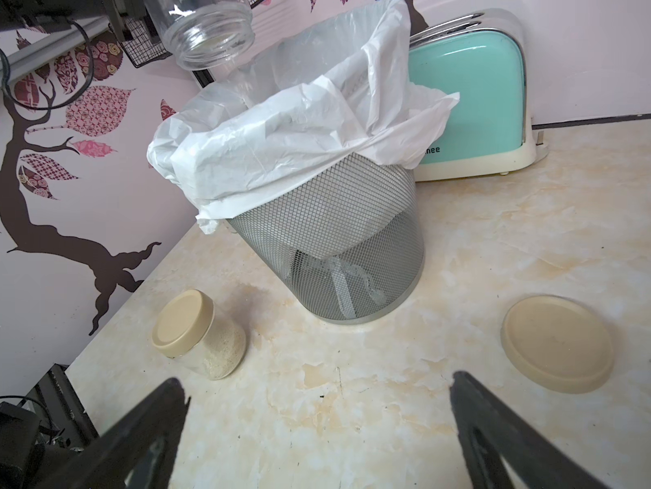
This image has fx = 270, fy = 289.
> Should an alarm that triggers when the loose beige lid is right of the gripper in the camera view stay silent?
no
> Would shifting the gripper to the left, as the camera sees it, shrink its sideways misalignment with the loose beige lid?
no
